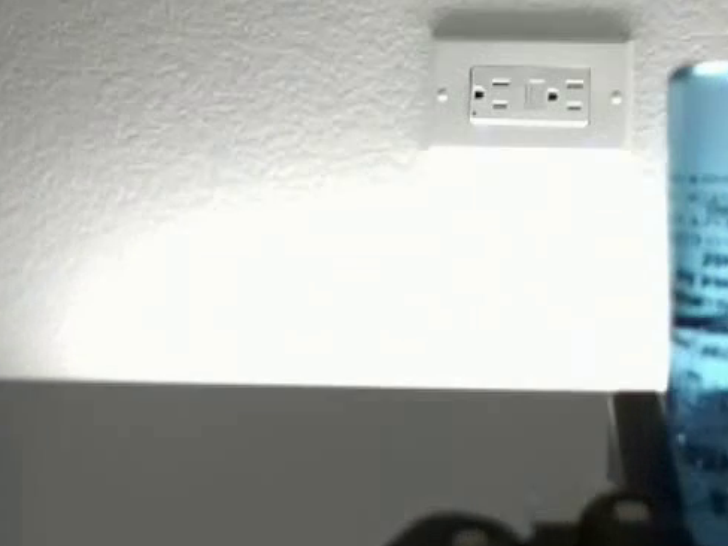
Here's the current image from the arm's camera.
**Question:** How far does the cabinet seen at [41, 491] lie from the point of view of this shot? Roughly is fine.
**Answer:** about 0.30 m

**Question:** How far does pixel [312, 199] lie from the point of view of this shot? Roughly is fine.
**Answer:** about 0.63 m

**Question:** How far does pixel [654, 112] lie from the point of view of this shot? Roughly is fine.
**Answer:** about 0.59 m

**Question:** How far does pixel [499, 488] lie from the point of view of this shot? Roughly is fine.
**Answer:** about 0.27 m

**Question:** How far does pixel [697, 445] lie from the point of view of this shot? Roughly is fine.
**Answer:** about 0.15 m

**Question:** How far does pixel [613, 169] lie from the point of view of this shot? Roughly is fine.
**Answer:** about 0.59 m

